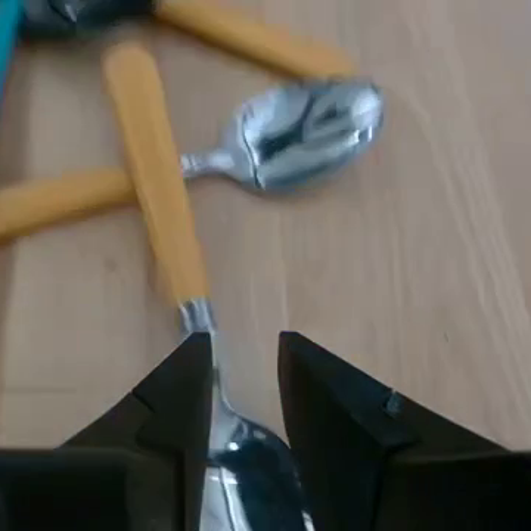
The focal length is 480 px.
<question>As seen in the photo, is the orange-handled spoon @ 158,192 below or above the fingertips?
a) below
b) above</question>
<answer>b</answer>
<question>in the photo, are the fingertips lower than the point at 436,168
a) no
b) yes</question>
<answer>b</answer>
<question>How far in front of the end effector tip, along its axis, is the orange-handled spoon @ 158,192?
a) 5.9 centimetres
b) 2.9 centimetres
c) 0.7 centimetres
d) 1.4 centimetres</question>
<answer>a</answer>
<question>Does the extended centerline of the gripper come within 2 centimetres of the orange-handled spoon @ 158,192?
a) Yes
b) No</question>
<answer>b</answer>
